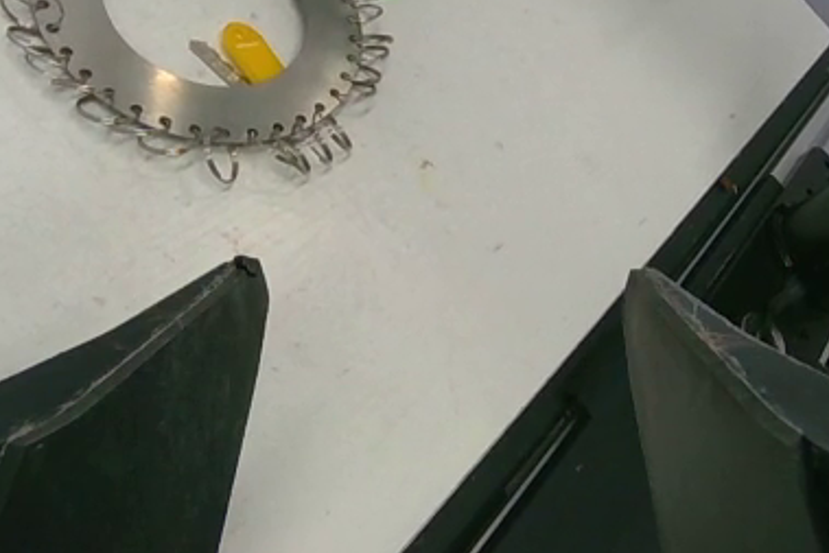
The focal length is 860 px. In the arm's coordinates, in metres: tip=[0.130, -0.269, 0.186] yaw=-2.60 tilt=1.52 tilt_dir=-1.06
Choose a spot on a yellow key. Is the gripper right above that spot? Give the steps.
Yellow key: pixel (246, 49)
Where the gripper would land: (172, 510)
Error right in the picture ≈ -0.012 m, after correcting for the viewing angle (in raw pixels, the point is right of the landing spot)
Error up in the picture ≈ 0.186 m
Picture right, in the arm's axes = (cos(yaw), sin(yaw)) = (cos(-2.60), sin(-2.60)) = (-0.857, -0.516)
Picture up, in the arm's axes = (-sin(yaw), cos(yaw)) = (0.516, -0.857)
Move = error right · picture right + error up · picture up = -0.012 · (-0.857, -0.516) + 0.186 · (0.516, -0.857) = (0.106, -0.153) m
Goal = tip + move = (0.130, -0.269) + (0.106, -0.153) = (0.236, -0.422) m
Length of the move = √(0.106² + (-0.153)²) = 0.186 m
Lined up (within 0.02 m)? 0.186 ≥ 0.02, so no
